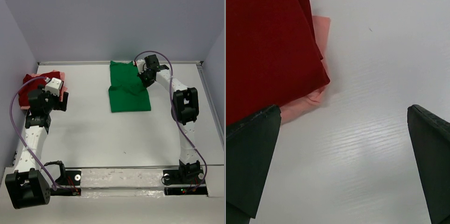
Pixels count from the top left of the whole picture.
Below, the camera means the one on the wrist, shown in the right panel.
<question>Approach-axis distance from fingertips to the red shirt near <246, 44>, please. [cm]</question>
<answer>16.7 cm along the approach axis.</answer>
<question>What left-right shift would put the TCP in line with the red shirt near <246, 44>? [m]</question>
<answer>0.139 m left, more or less.</answer>
